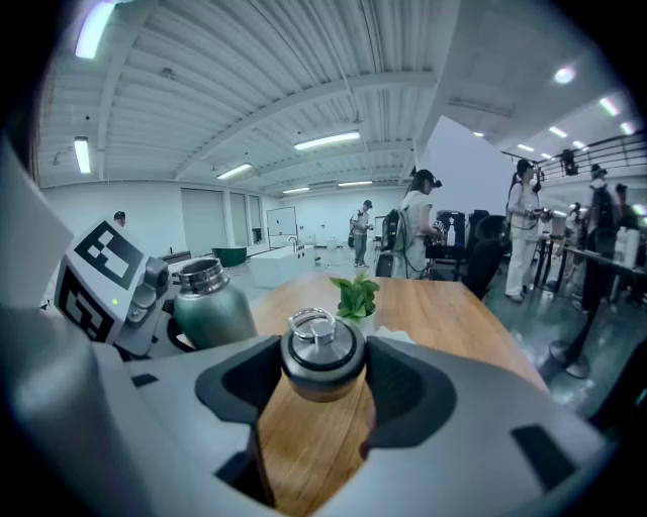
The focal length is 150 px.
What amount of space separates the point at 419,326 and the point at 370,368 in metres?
0.45

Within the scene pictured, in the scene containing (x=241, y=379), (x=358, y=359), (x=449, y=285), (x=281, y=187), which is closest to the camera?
(x=241, y=379)

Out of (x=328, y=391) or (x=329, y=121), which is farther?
(x=329, y=121)

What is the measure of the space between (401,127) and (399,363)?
348.6 centimetres

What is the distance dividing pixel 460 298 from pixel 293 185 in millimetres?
5145

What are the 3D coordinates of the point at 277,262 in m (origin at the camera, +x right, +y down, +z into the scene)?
(-0.883, 0.042, 2.782)

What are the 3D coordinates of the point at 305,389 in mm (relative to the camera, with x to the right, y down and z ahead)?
(-12, 83, 80)

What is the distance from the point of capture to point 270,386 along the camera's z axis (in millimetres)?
81

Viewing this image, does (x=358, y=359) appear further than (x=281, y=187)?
No

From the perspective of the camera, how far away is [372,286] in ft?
1.24

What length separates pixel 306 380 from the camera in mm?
78

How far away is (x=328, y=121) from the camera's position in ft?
6.66

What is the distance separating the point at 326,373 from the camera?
0.257 feet

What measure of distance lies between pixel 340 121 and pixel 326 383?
3104 millimetres

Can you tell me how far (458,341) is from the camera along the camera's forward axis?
0.32 m

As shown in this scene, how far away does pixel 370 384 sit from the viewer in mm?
89

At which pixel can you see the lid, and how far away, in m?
(324, 353), 0.084 m

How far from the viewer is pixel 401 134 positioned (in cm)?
235.5
